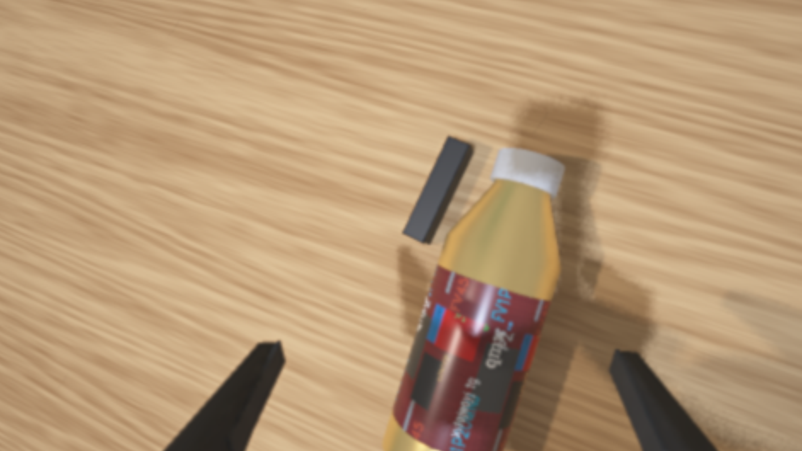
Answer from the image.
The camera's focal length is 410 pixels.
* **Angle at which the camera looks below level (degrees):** 72 deg
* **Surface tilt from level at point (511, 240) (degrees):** 27 deg
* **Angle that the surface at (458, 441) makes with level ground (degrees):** 17 deg
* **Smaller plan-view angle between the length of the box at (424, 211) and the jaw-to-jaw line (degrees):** 65 deg
